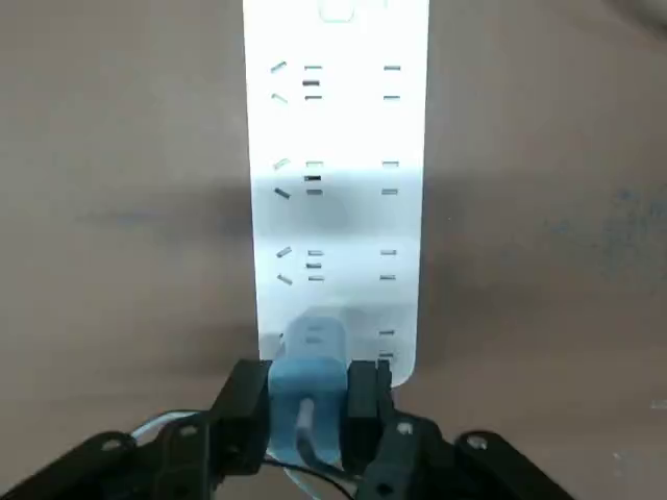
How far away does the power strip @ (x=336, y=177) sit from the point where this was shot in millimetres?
187
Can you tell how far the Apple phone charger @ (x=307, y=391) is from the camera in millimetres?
127
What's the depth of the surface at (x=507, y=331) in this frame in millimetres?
229
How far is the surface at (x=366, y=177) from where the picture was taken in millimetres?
187
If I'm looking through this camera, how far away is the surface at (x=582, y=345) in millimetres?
233
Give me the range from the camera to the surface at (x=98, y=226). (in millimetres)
204
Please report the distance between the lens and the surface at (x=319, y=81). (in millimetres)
177
